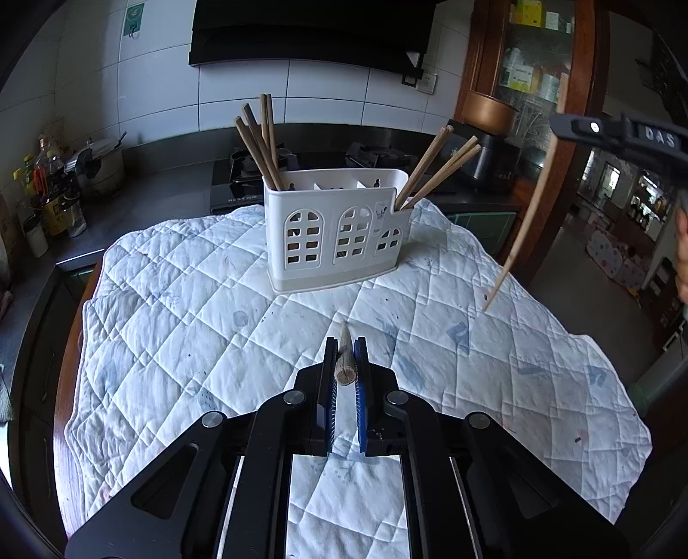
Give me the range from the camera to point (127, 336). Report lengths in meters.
0.244

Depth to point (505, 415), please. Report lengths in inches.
9.2

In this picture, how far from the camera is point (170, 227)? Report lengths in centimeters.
42.4

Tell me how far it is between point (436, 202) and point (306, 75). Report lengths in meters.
0.675

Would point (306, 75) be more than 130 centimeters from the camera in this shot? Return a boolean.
False

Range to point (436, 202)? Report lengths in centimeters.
71.9

